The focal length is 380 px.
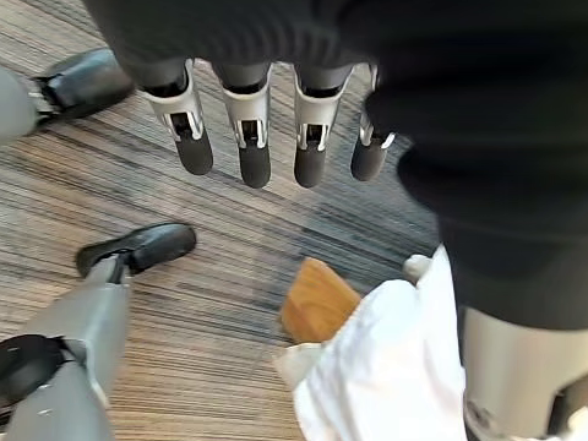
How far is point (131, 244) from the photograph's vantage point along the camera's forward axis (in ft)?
1.977

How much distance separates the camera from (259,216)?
68.1 cm

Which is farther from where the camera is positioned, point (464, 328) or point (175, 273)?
point (175, 273)

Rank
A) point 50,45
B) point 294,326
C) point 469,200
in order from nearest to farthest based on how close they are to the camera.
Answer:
point 469,200
point 50,45
point 294,326

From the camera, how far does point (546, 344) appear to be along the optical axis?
0.232 ft

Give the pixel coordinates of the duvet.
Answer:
(399,439)

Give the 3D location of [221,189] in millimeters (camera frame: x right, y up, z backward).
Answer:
(-120, 50, -649)

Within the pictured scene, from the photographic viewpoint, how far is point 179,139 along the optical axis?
156mm

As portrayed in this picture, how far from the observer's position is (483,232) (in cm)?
6.5

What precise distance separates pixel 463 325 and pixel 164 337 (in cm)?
68.9

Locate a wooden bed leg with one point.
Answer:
(320,298)

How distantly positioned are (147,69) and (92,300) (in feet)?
1.176

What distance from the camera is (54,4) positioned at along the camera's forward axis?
522 millimetres

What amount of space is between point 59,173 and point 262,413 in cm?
60.6

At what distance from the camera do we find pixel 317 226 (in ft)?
2.368

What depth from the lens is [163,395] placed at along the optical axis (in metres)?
0.719

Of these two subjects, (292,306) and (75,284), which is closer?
(75,284)

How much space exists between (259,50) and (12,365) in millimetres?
290

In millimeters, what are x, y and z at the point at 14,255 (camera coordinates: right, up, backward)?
(-412, -54, -584)
